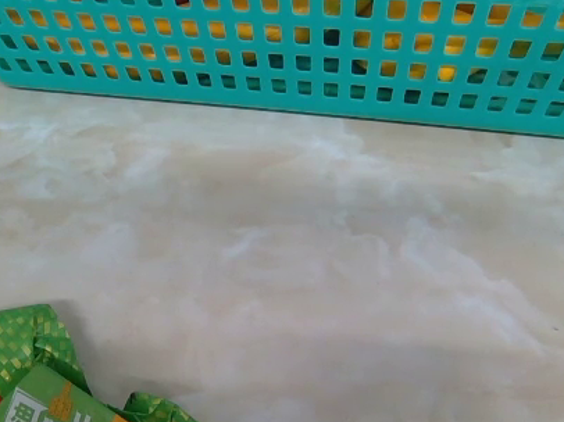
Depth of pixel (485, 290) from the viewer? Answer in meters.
0.183 m or so.
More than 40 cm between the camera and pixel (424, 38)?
no
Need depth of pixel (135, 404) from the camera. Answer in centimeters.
I'd estimate 14.6 cm.
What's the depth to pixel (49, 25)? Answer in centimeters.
Approximately 22.1 cm.
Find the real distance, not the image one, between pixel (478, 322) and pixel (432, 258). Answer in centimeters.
Straight line: 2.8 cm.
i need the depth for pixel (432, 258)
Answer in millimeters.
About 193 mm from the camera.
